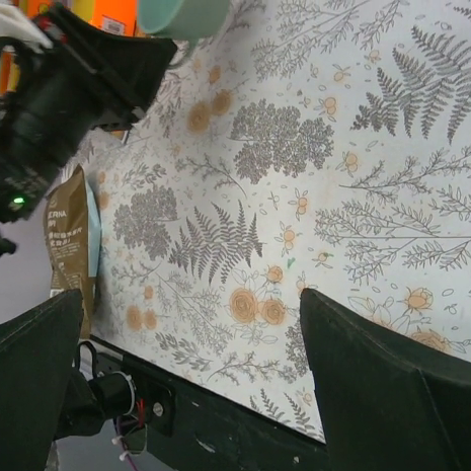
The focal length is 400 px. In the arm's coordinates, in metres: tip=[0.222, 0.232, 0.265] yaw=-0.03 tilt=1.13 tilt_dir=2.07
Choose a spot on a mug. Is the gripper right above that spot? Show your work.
Mug: at (189, 20)
Where the gripper would land: (419, 275)
Gap right in the picture: about -0.139 m
Gap up in the picture: about 0.219 m
Picture right, in the arm's axes = (cos(yaw), sin(yaw)) = (cos(-0.03), sin(-0.03)) = (1.000, -0.030)
Picture up, in the arm's axes = (-sin(yaw), cos(yaw)) = (0.030, 1.000)
Move = gap right * picture right + gap up * picture up = -0.139 * (1.000, -0.030) + 0.219 * (0.030, 1.000) = (-0.132, 0.223) m
Goal = tip + move = (0.222, 0.232) + (-0.132, 0.223) = (0.090, 0.455) m
Distance to move = sqrt((-0.132)^2 + 0.223^2) = 0.259 m
Lined up (within 0.02 m)? 0.259 >= 0.02, so no
